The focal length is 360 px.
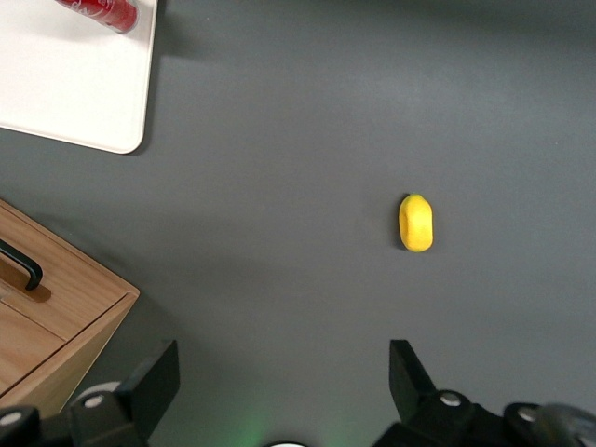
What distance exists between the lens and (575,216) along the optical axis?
544 mm

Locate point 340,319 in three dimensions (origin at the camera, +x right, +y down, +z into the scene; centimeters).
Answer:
(6.2, 15.8, 59.1)

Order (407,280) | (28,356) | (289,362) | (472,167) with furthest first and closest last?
(289,362), (407,280), (472,167), (28,356)

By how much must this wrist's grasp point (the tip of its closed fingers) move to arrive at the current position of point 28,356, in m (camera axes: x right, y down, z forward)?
(-0.282, 0.088, 0.224)

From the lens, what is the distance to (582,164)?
525mm

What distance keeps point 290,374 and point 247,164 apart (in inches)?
14.34

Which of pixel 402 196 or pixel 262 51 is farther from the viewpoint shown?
pixel 402 196

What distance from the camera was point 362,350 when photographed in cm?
60.4

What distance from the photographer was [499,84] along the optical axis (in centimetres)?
50.0

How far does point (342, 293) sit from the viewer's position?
1.902ft

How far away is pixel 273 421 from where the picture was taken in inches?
25.23

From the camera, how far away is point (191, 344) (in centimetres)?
60.6

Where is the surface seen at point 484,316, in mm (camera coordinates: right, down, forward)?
(300, 152, 586)

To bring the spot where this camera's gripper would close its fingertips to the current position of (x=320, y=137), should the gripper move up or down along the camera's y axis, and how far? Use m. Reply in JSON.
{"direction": "up", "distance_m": 0.179}

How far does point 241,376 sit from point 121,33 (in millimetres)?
561

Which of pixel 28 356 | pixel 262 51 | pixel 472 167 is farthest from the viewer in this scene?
pixel 472 167

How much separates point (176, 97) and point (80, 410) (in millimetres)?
489

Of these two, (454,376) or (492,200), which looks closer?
(492,200)

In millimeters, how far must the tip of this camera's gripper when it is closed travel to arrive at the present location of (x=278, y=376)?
511

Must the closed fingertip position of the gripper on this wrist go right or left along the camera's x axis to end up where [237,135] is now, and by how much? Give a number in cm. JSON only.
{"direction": "left", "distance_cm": 8.5}

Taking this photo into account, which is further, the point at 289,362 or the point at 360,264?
the point at 289,362

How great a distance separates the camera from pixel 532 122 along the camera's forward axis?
51.2 cm

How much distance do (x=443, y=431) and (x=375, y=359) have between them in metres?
0.564

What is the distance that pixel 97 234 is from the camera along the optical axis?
561mm

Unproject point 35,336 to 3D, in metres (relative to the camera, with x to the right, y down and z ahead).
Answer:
(-0.302, 0.128, 0.402)

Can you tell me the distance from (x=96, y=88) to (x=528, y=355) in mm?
800

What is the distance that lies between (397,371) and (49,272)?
529mm
